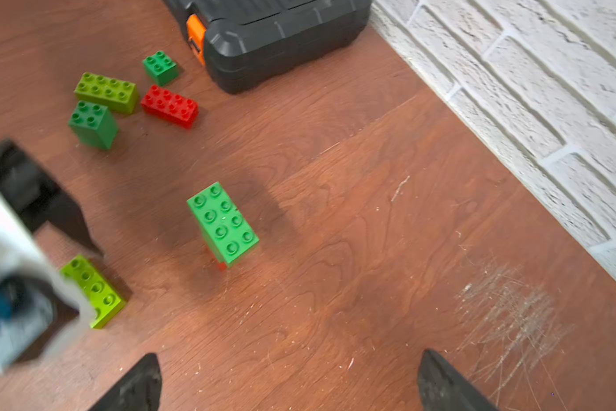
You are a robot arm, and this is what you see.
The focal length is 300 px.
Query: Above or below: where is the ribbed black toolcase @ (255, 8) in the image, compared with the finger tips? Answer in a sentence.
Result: In the image, the ribbed black toolcase @ (255, 8) is above the finger tips.
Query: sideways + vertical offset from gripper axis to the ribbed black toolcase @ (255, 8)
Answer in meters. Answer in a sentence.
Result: In the gripper's frame, pointing the fingers straight at the ribbed black toolcase @ (255, 8) calls for a shift of 0.052 m to the left and 0.123 m up.
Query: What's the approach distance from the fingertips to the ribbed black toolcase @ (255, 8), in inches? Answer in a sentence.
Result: The approach depth from the fingertips to the ribbed black toolcase @ (255, 8) is about 15.3 in.
